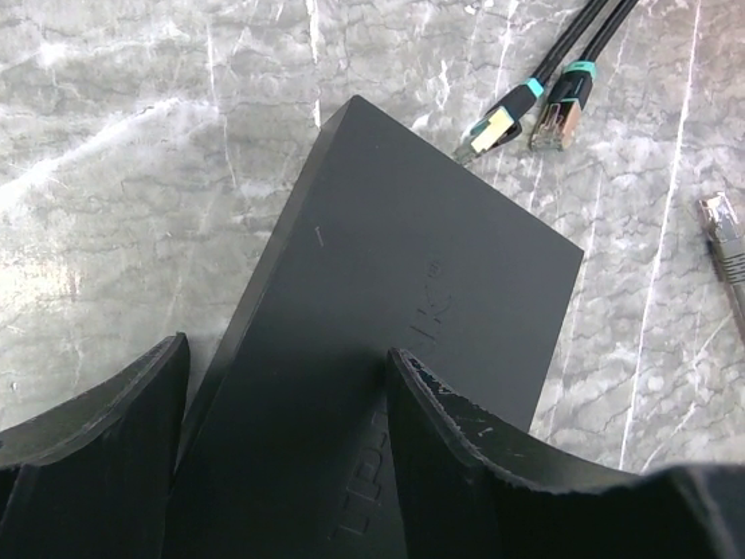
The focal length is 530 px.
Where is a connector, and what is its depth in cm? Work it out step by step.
Pixel: (561, 114)
Edges: (547, 100), (580, 112)
Size in pixels = √((580 − 547)² + (112 − 100)²) = 35 px
Real size ≈ 1.4 cm
Depth = focal length × real size / size in pixels = 530 × 1.4 / 35 = 21.2 cm
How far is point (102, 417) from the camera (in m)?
0.092
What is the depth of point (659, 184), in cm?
23.9
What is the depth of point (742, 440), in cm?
24.6
